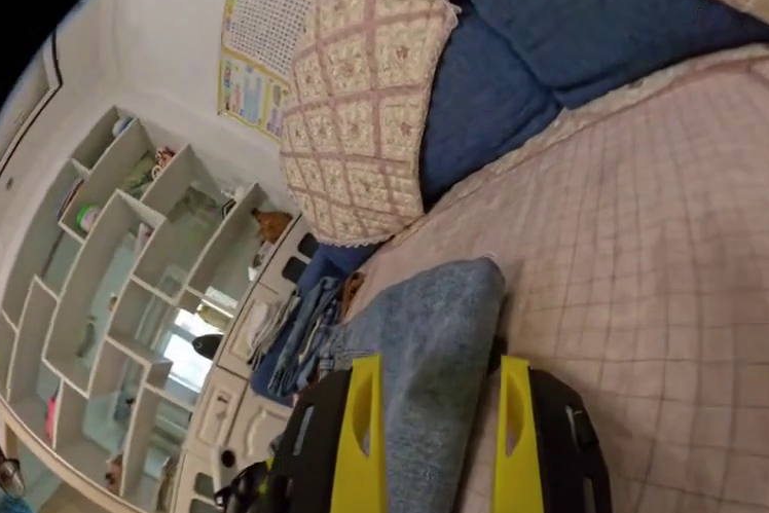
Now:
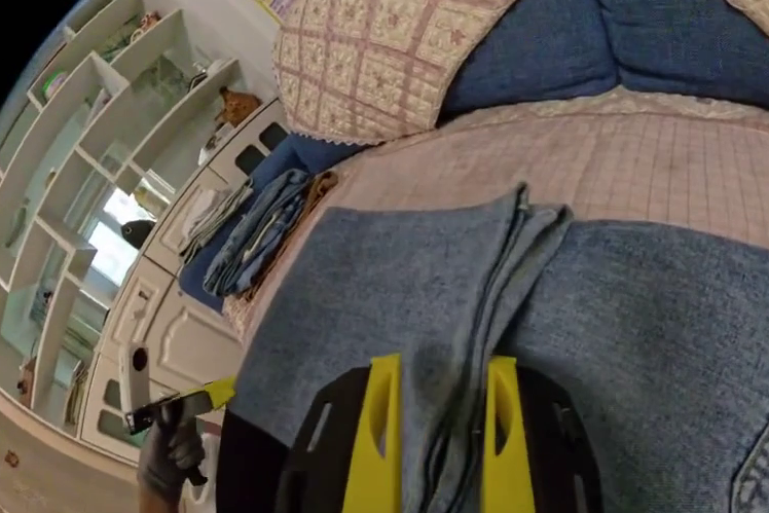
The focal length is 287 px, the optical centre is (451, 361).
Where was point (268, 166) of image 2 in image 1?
[309, 274]
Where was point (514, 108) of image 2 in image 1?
[479, 174]
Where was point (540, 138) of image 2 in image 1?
[493, 200]
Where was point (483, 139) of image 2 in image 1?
[455, 216]
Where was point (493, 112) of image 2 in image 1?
[465, 183]
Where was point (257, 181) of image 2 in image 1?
[302, 290]
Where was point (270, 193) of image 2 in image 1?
[311, 301]
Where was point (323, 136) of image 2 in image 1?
[342, 242]
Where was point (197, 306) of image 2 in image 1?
[273, 405]
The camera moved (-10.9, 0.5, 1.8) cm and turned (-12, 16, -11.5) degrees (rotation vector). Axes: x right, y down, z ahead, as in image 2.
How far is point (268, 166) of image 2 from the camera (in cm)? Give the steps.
Match in image 1: (309, 274)
Lens distortion: too large to triangulate
Estimated depth ~ 84.8 cm
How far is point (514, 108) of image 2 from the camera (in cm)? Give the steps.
Match in image 1: (479, 174)
Lens distortion: too large to triangulate
Estimated depth ~ 41.1 cm
